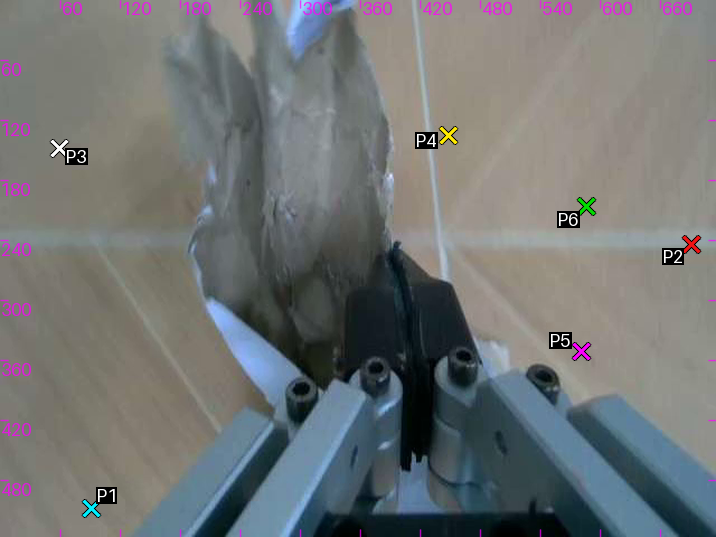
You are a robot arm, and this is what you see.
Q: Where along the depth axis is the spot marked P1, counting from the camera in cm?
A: 18.0
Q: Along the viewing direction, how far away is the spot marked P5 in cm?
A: 22.2
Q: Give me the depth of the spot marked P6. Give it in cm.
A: 25.1
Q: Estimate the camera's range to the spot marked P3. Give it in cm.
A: 23.1
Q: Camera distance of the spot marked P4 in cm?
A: 25.7
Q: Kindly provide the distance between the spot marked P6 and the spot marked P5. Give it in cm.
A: 8.0
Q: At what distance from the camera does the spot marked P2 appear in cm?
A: 25.2
